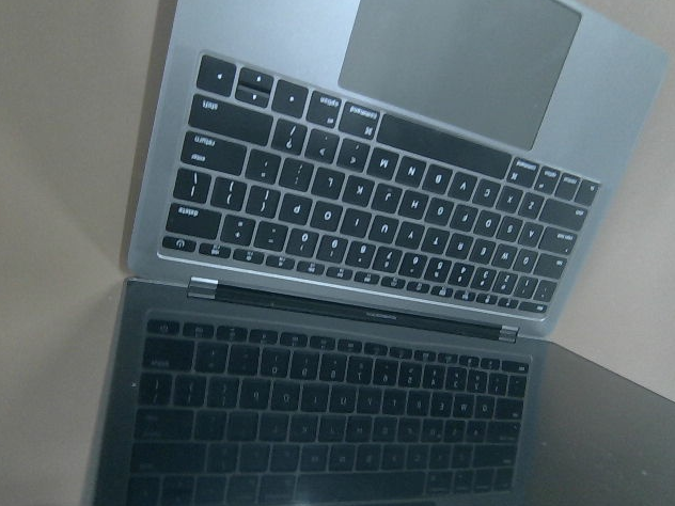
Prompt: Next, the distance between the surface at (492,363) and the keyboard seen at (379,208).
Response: approx 11.7 cm

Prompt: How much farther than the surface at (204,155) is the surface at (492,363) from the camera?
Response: About 4.6 cm.

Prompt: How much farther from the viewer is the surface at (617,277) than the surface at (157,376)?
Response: Estimated 20.6 cm.

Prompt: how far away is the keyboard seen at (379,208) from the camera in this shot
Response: Maybe 29.5 cm.

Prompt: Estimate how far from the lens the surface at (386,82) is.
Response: Roughly 27.6 cm.

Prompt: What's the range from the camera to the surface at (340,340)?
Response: Around 26.7 cm.

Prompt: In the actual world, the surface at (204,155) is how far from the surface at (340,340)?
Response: About 12.0 cm apart.

